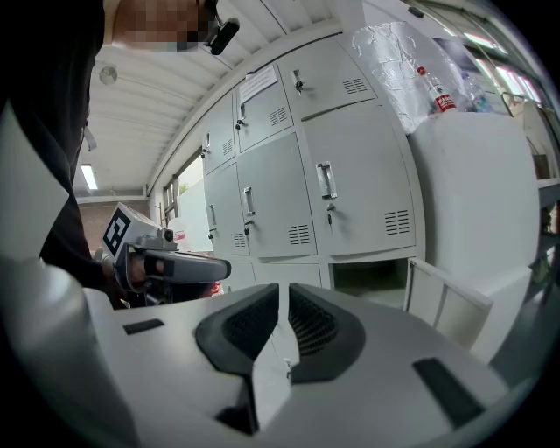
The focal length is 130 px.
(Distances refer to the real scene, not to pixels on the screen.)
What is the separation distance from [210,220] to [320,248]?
23.48 inches

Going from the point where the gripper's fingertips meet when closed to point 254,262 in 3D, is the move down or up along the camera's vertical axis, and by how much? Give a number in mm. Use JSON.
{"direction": "down", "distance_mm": 123}

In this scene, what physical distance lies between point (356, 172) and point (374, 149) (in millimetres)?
87

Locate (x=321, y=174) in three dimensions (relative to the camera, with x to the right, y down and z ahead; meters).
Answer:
(0.113, -0.135, 0.364)

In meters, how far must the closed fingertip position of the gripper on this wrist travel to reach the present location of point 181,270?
0.111

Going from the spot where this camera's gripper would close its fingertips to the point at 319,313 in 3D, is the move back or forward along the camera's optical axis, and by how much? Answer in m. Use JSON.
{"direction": "back", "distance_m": 0.036}

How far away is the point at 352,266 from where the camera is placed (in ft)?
2.310

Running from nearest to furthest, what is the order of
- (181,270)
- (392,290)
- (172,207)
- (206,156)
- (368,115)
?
(181,270)
(368,115)
(392,290)
(206,156)
(172,207)

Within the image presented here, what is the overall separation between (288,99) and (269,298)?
0.617m

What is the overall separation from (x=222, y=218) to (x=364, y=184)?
60.9 cm

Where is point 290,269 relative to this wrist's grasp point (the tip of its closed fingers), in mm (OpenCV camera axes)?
(34, 121, 356)

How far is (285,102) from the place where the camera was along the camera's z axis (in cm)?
41.1

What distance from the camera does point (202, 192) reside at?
207.0 centimetres

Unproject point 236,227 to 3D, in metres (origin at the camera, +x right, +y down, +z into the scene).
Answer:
(-0.208, 0.027, 0.580)

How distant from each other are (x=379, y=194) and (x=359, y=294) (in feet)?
1.429

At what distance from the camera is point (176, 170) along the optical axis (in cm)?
259.2

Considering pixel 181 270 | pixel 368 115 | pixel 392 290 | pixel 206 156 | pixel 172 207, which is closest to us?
pixel 181 270

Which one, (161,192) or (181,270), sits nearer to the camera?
(181,270)

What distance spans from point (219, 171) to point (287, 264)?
552 millimetres

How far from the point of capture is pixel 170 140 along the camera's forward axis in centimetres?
192.6

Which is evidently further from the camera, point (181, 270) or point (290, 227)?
point (290, 227)

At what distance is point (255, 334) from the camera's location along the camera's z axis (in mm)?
76

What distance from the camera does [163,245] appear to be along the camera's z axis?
165 millimetres

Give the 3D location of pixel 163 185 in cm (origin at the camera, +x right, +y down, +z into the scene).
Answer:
(-350.4, -105.9, 302.8)

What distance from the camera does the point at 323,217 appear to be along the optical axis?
377 millimetres

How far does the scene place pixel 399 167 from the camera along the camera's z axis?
27.1cm

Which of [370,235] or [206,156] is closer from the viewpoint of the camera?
[370,235]
